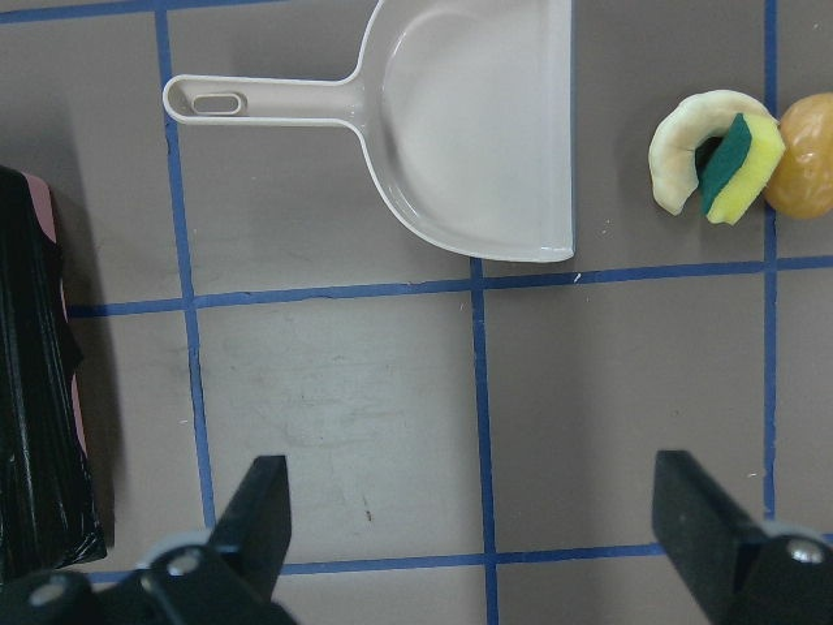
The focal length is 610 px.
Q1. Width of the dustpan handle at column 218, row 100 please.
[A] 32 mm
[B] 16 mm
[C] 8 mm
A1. [A]

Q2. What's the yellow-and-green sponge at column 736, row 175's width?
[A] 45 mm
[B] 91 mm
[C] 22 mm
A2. [A]

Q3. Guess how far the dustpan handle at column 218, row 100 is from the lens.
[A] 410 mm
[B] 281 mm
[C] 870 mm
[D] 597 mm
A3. [A]

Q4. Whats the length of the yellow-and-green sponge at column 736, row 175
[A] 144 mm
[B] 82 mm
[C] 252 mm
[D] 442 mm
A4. [B]

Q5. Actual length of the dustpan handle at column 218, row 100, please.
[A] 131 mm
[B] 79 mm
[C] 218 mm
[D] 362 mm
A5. [A]

